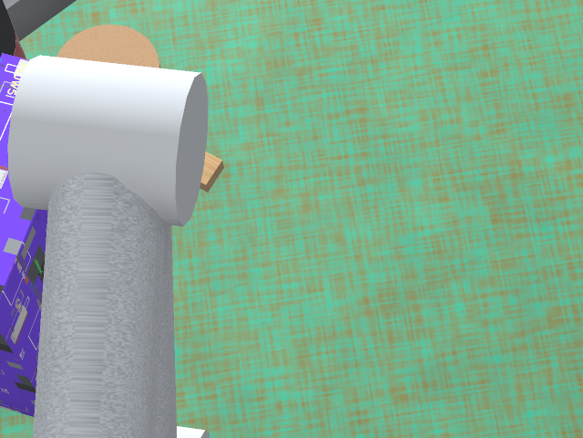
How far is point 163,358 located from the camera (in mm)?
902

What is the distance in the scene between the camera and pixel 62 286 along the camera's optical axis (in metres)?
0.798

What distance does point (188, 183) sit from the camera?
0.833 m

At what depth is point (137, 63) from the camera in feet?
4.314

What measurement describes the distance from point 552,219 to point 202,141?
45.2cm

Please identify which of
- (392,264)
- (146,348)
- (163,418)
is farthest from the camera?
(392,264)

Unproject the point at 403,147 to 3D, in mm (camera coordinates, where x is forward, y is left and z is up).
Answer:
(1274, -85, 55)

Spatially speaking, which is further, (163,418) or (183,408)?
(183,408)

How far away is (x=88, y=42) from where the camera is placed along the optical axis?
52.19 inches

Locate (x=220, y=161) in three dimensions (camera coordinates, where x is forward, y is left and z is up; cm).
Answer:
(126.3, 5.3, 4.3)

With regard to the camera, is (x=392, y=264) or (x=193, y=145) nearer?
(x=193, y=145)

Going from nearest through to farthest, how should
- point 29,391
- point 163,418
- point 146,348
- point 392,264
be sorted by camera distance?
point 146,348, point 163,418, point 29,391, point 392,264

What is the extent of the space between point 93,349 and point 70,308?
23mm

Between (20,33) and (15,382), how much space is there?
0.326 metres

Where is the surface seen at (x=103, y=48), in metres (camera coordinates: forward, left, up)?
(1.322, 0.149, 0.135)

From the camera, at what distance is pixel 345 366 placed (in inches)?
47.32

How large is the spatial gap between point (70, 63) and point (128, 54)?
0.495 metres

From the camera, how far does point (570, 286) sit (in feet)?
3.994

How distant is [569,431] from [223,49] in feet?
1.327

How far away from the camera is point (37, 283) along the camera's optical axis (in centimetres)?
107.8

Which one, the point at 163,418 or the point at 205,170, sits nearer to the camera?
the point at 163,418

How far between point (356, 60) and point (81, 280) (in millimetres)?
557

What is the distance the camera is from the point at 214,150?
1.283 m
